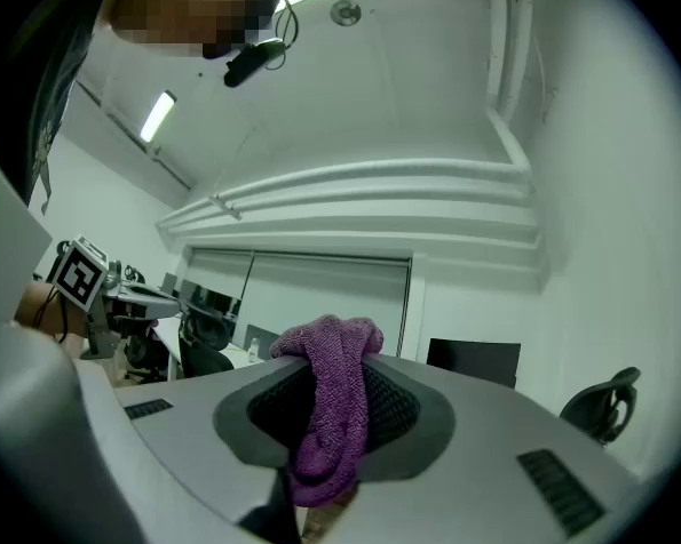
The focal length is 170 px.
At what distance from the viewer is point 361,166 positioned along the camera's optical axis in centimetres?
84.0

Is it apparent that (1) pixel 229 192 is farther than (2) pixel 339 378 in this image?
Yes

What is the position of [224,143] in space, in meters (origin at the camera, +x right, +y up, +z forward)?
(-1.811, 2.012, 1.984)

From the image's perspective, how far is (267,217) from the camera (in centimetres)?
163.1

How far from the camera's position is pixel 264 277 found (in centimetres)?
180.6

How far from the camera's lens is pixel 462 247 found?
1.107 metres

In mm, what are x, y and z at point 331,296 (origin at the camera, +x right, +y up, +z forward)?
(-80, -217, 1506)

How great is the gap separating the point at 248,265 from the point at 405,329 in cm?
183.0

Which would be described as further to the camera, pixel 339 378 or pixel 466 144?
pixel 466 144

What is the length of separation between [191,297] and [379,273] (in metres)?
2.012

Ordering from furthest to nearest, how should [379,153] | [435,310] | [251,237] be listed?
[251,237] → [379,153] → [435,310]

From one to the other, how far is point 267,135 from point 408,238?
2333 millimetres

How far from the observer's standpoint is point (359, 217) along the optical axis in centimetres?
129.9

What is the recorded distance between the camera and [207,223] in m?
2.066

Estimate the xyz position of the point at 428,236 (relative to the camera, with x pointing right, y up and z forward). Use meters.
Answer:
(0.659, 0.265, 1.195)

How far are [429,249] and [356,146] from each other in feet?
4.773

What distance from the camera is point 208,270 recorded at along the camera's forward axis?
2216 millimetres

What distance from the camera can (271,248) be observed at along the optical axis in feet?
5.813

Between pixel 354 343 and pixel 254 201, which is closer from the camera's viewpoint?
pixel 354 343

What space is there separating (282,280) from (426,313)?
134.8 cm

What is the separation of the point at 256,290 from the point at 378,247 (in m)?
1.368

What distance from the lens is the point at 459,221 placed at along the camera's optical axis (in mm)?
1056

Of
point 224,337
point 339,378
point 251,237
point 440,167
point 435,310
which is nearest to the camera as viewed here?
point 339,378
